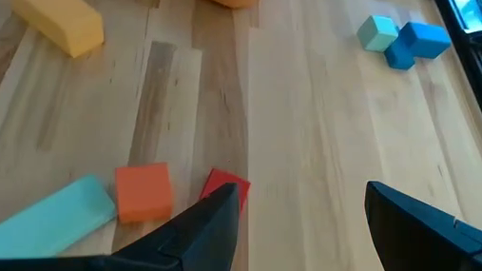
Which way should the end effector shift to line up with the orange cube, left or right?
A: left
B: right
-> A: left
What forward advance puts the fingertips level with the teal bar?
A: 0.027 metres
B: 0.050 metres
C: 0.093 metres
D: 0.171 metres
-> B: 0.050 metres
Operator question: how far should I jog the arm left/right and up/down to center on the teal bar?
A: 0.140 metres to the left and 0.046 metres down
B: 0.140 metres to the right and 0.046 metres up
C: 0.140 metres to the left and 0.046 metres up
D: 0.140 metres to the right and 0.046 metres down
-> A: 0.140 metres to the left and 0.046 metres down
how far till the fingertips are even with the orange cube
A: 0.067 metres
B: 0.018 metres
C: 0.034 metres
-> A: 0.067 metres
